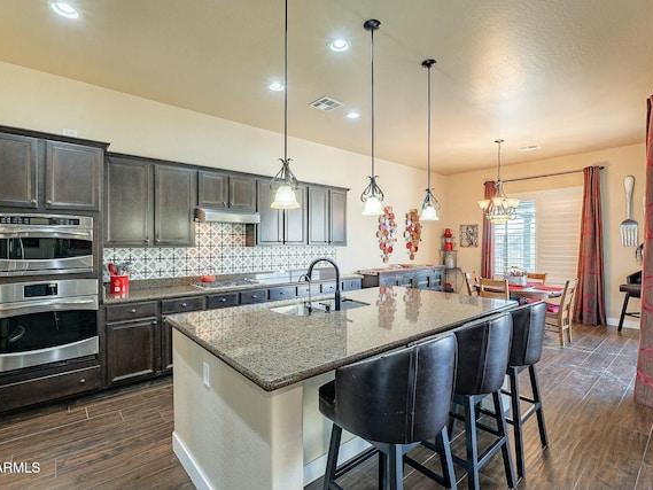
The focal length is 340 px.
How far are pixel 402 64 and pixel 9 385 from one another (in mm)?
4077

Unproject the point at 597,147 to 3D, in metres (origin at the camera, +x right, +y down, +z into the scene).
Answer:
(4.44, -1.60, 5.67)

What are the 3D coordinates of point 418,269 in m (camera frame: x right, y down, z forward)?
(1.67, 0.44, 6.29)

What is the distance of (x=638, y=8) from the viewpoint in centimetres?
229

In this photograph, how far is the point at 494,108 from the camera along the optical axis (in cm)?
401

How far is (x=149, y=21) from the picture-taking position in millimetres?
2449

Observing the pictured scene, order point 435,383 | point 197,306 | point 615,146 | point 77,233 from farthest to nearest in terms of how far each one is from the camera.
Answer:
point 615,146
point 197,306
point 77,233
point 435,383

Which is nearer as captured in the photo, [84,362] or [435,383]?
[435,383]

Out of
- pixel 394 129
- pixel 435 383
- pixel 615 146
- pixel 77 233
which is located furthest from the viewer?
pixel 615 146

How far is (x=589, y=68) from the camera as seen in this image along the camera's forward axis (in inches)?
122

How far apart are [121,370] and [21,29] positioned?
2827 millimetres

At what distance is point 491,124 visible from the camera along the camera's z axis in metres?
4.55

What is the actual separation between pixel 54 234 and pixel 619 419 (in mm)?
4741

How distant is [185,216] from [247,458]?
2866mm

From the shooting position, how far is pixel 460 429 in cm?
256

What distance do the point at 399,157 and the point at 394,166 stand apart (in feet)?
1.34

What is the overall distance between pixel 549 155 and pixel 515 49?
421cm

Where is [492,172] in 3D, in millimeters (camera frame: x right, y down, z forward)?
(3481, -1513, 7232)

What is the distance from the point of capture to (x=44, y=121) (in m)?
3.21

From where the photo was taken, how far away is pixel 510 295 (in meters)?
4.77

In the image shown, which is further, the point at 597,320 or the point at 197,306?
the point at 597,320

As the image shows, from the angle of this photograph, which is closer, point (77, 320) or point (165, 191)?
point (77, 320)

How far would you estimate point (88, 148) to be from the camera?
296cm
